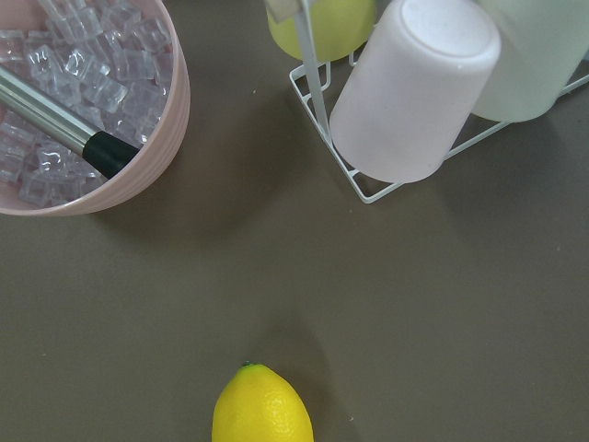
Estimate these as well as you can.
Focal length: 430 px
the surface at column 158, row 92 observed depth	335 mm.
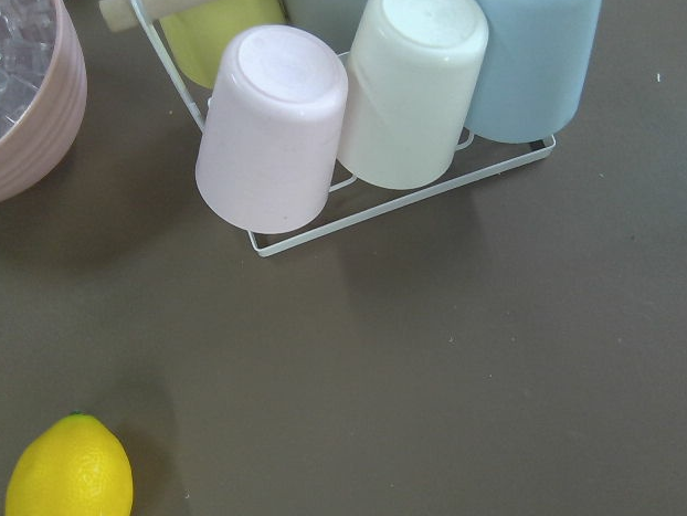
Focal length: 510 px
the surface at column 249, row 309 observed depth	363 mm.
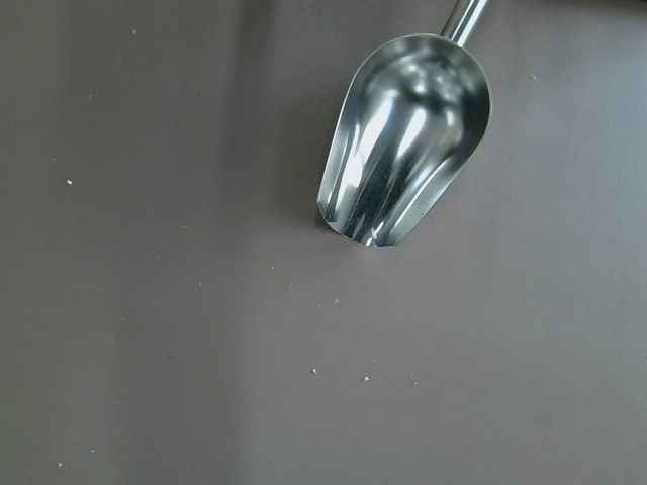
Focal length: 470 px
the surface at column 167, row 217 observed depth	343 mm.
